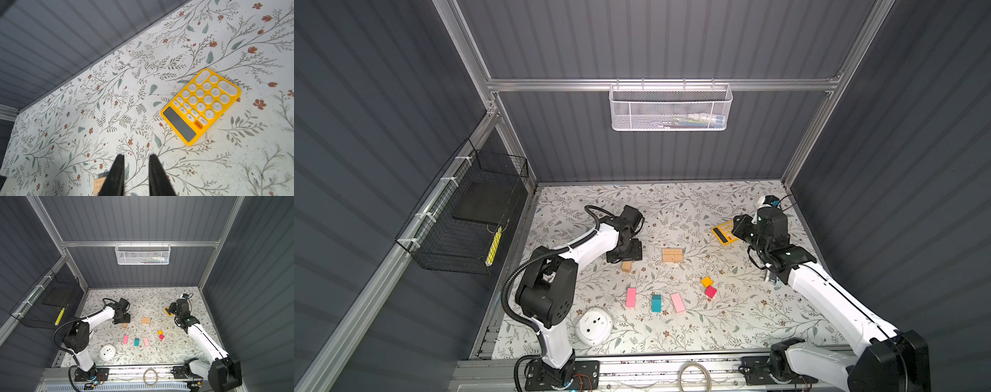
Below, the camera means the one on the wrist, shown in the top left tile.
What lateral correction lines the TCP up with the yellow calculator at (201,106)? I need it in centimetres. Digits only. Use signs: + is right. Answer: 12.8
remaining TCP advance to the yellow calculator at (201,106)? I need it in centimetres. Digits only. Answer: 15.9
